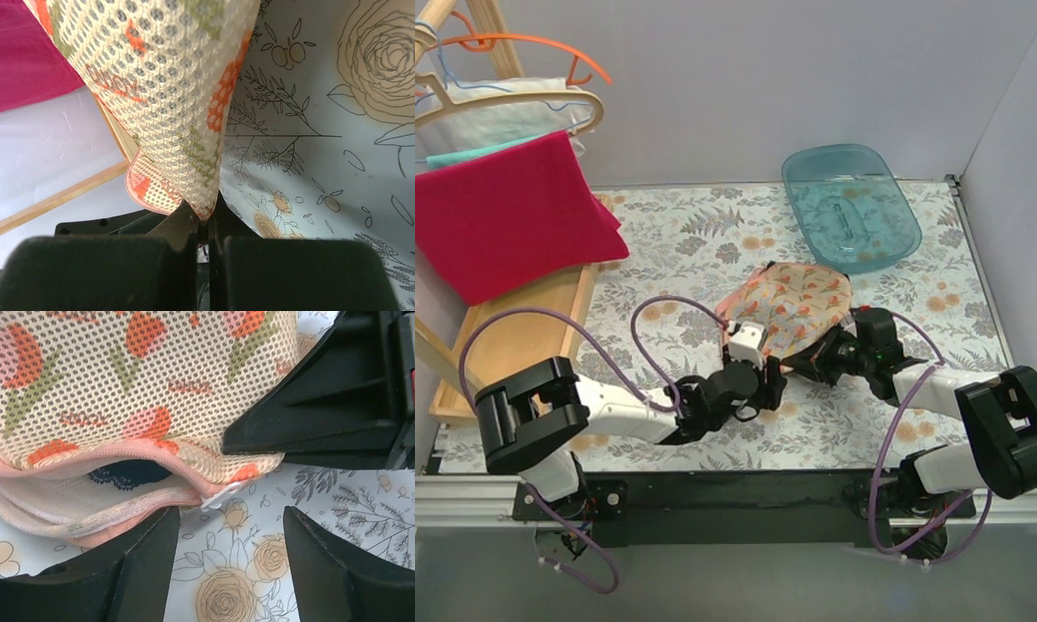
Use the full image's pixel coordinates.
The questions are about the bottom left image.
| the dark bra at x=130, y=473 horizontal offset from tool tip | left: 2.1 inches |
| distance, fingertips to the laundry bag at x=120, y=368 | 3.5 inches |
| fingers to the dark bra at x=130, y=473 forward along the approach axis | 1.1 inches |
